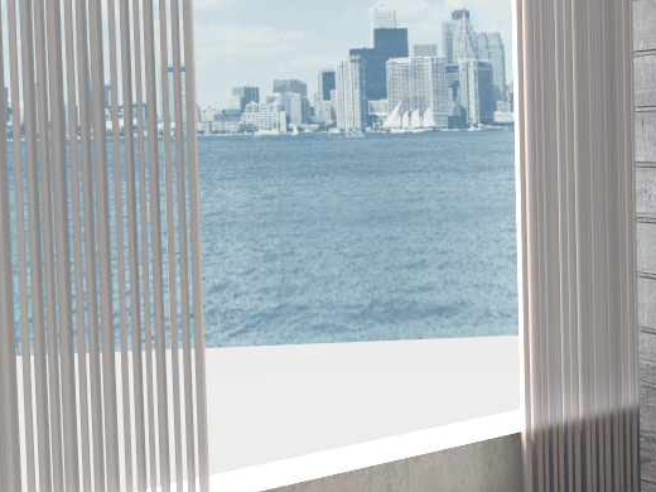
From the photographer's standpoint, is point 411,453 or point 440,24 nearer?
point 411,453

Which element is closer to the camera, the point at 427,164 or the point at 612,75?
the point at 612,75

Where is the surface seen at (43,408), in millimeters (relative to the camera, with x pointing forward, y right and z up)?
(2330, -576, -327)

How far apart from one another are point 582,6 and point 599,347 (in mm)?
953

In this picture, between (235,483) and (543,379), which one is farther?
(543,379)

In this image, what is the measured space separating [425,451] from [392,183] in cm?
2892

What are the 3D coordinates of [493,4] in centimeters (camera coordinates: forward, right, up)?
(3129, 471, 687)

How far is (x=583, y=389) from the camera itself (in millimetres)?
3124

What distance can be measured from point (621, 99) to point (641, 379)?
0.92 meters

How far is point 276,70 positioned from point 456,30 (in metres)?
5.19

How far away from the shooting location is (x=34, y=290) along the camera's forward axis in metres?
2.30

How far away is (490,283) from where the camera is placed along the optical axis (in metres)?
32.1

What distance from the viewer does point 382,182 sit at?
31737 millimetres

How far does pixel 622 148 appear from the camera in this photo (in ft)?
10.3

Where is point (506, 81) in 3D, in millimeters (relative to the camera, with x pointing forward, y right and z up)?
(31497, 5093, 4694)

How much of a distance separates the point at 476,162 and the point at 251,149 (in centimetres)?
639

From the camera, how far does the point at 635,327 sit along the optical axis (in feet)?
10.6

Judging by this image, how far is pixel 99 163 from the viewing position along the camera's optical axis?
2.34 meters

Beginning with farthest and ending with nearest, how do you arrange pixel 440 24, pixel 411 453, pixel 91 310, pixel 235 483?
pixel 440 24 > pixel 411 453 > pixel 235 483 > pixel 91 310

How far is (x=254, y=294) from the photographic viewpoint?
3197cm

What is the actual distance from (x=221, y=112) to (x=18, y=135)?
96.8 feet

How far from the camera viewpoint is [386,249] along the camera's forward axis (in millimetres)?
31925

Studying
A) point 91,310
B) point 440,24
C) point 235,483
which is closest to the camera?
point 91,310
